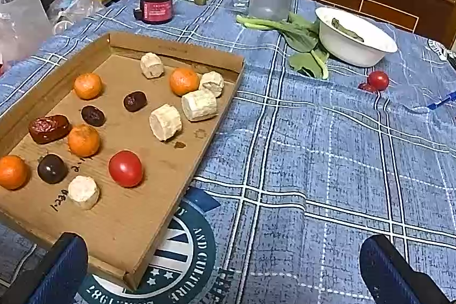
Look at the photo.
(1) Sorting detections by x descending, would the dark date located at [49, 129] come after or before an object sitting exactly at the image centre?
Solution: after
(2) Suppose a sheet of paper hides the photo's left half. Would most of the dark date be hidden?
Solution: yes
